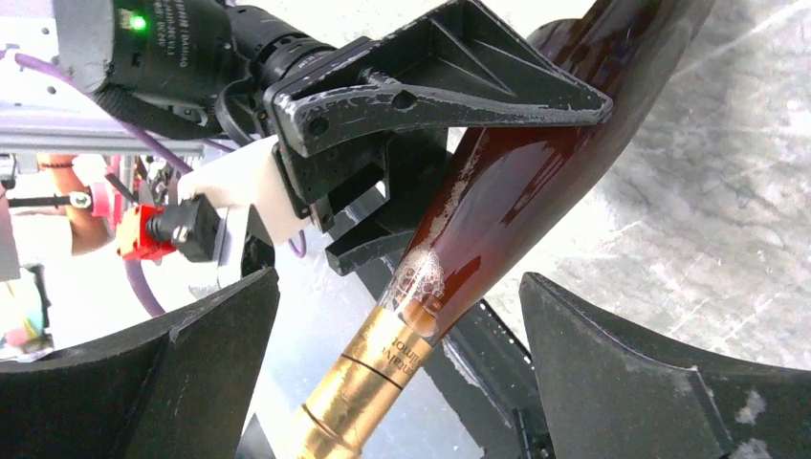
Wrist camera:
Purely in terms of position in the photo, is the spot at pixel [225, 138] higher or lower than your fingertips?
In the photo, the spot at pixel [225, 138] appears higher than the fingertips.
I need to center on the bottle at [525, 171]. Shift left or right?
From the hand's current position, the bottle at [525, 171] is to the right.
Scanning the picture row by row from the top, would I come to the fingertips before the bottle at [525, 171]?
No.
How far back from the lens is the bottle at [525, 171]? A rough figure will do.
The estimated depth of the bottle at [525, 171] from the camera is 17 centimetres.
